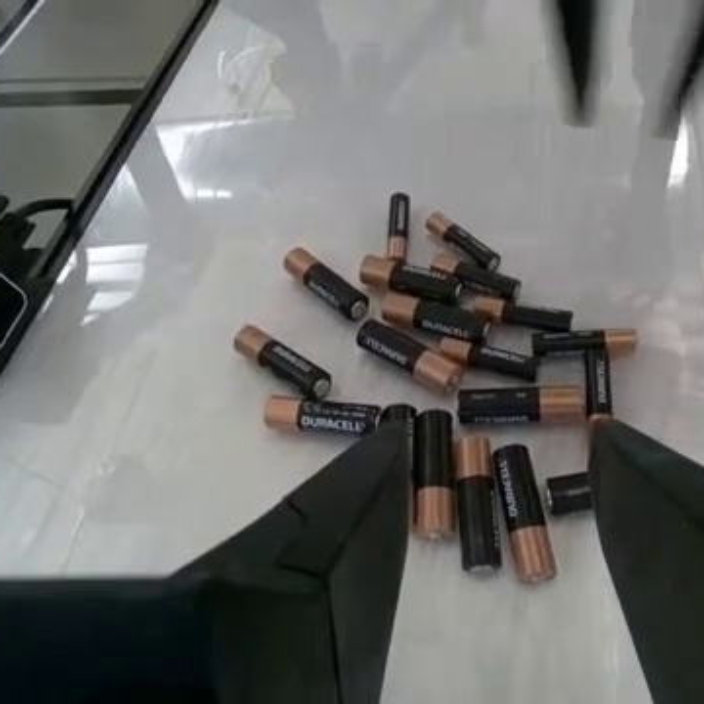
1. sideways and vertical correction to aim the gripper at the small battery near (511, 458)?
right: 1.6 centimetres; down: 6.5 centimetres
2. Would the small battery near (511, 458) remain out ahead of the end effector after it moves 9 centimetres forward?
yep
